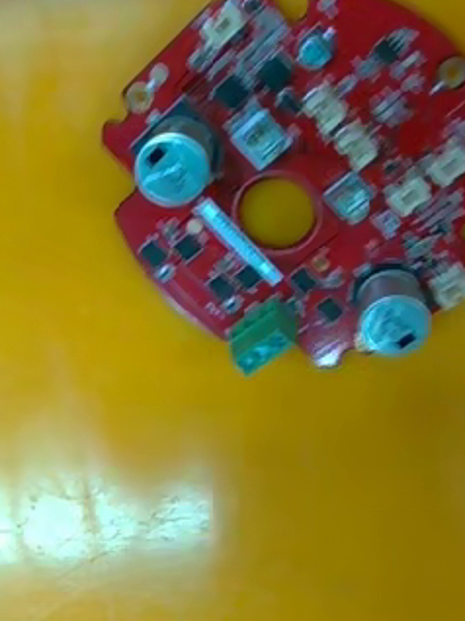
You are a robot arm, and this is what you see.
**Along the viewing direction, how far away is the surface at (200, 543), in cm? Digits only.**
23.5

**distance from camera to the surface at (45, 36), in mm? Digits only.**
176

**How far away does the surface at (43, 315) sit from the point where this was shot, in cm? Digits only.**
20.4

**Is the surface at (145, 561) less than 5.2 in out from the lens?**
no

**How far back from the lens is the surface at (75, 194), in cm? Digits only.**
19.1

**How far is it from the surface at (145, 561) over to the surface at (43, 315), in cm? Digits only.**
8.7

